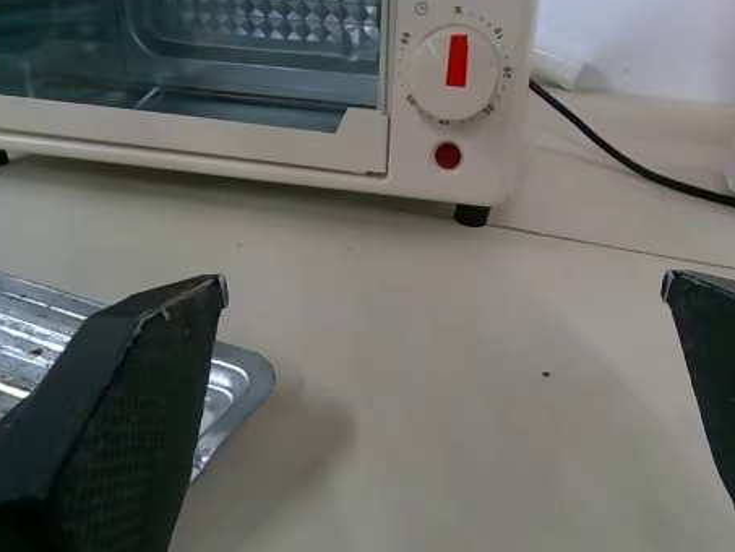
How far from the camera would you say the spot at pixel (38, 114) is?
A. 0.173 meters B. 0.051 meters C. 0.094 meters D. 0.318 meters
D
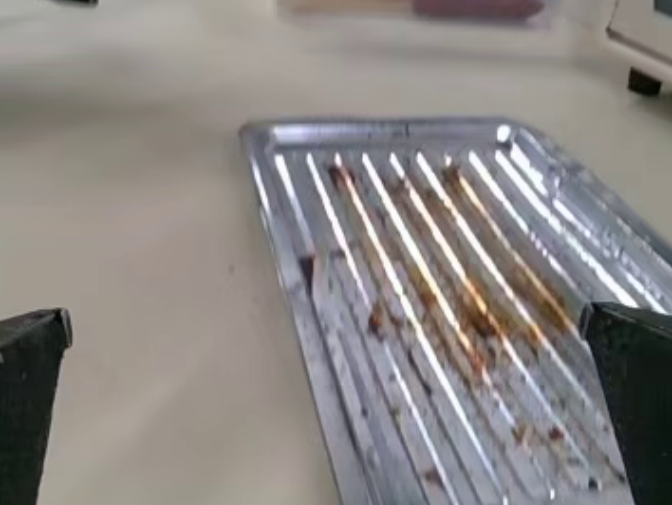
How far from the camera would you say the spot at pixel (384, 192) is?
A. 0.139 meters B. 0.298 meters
B
